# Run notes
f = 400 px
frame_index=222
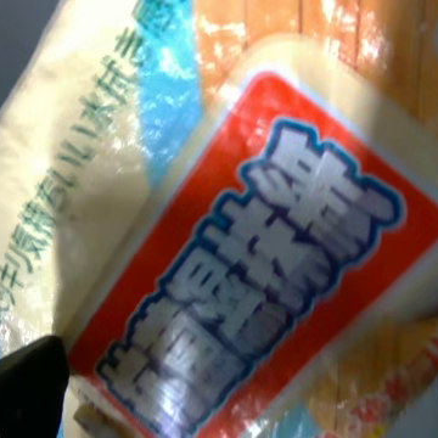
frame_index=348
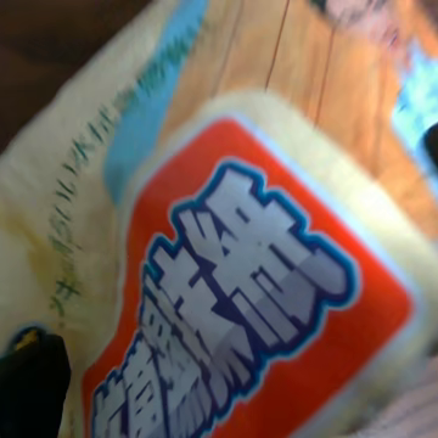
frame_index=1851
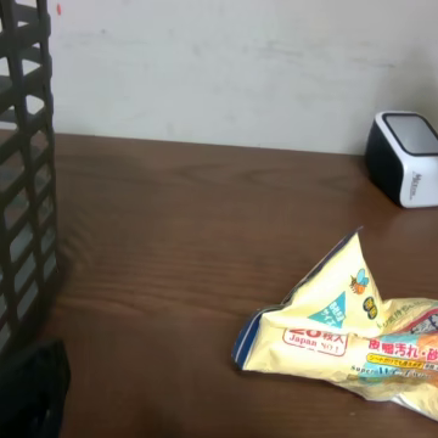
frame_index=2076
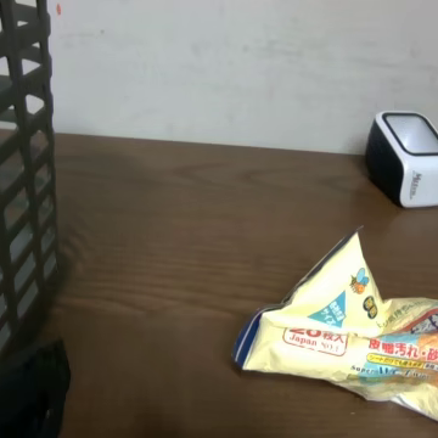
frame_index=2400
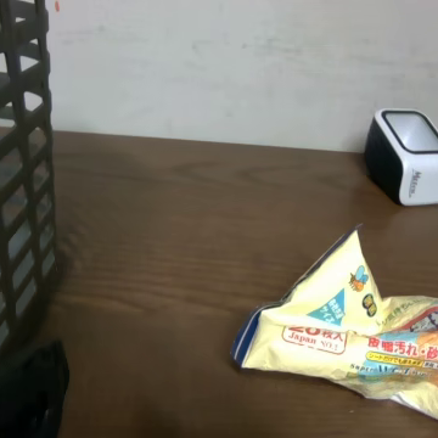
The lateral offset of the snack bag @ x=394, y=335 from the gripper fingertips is 9.1 cm right.
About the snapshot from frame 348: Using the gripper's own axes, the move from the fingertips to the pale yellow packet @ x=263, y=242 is 0.3 cm right, 4.1 cm up and 1.6 cm back.
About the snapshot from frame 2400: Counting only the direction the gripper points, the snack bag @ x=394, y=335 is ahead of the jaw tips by 12.1 cm.
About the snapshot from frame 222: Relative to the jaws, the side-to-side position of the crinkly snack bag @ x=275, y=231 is 0.6 cm right.
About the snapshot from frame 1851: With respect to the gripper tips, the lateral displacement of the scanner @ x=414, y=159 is 19.4 cm right.
